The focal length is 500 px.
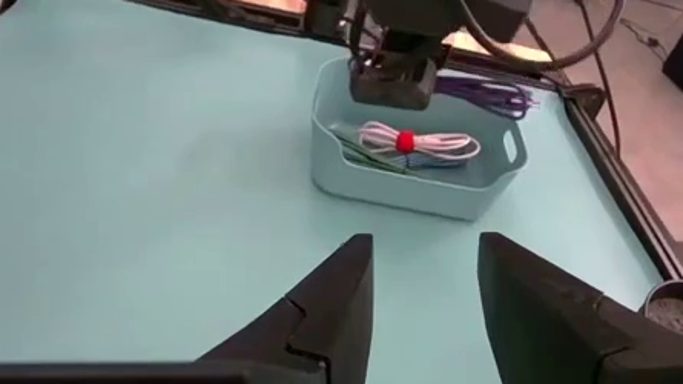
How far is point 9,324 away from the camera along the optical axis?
32.8 cm

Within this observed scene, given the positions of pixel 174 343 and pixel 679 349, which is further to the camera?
pixel 174 343

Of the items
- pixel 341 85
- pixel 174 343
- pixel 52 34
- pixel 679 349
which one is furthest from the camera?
pixel 52 34

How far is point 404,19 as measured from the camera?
28.0 cm

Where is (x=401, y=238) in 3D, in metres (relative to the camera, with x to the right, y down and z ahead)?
(0.054, 0.041, 0.438)

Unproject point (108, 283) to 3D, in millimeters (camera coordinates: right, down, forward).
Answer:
(-158, 62, 360)

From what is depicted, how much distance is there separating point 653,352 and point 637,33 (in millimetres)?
4227

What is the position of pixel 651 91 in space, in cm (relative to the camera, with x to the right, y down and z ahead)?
(185.2, -59.9, 277.1)

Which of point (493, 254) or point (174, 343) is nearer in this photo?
point (493, 254)

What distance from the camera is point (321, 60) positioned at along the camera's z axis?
0.633 metres

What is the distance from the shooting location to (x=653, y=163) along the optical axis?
7.118ft

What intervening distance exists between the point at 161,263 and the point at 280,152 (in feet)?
0.525

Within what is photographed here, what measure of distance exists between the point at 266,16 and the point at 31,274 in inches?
18.19

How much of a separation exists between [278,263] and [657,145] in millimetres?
2526

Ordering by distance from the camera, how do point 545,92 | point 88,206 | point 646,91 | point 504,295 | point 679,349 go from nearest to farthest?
point 679,349 < point 504,295 < point 88,206 < point 545,92 < point 646,91

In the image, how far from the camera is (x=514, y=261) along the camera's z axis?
0.287 feet

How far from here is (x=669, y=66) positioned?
2.999 metres

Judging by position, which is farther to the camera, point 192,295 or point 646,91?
point 646,91

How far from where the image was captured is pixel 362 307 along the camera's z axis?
0.268ft

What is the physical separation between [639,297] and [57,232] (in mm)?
487

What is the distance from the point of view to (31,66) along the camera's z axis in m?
0.516

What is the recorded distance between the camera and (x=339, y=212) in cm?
44.8

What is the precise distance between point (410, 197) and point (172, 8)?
1.377ft
